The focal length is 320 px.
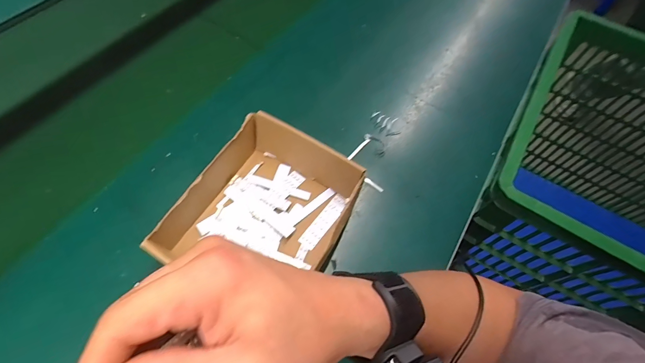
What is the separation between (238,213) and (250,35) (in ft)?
1.219

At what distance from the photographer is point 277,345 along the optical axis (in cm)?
13.9

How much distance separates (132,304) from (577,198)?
3.366ft

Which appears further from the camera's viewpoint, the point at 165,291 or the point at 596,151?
the point at 596,151

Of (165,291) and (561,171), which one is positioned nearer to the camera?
(165,291)

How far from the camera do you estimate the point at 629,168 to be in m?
0.731

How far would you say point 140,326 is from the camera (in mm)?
130

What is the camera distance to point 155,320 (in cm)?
13.1

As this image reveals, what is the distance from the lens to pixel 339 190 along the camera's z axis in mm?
448

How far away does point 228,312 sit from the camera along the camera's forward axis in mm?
136

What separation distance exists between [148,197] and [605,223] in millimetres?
1061

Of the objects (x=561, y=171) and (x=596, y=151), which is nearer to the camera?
(x=596, y=151)

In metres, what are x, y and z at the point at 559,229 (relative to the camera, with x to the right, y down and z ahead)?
(0.285, 0.058, 0.385)

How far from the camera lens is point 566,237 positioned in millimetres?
386

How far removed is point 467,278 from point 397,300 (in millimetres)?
116

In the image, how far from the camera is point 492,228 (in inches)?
18.93

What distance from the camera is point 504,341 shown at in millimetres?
256

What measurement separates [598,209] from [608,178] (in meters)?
0.110

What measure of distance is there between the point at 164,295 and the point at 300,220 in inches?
11.71

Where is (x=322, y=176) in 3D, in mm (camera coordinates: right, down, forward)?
(0, -7, 451)

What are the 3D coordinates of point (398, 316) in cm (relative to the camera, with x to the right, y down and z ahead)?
(4.5, 8.1, 19.0)

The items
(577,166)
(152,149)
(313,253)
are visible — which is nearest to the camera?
(313,253)

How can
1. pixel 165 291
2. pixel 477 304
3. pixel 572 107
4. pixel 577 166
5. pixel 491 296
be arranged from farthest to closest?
pixel 577 166
pixel 572 107
pixel 491 296
pixel 477 304
pixel 165 291
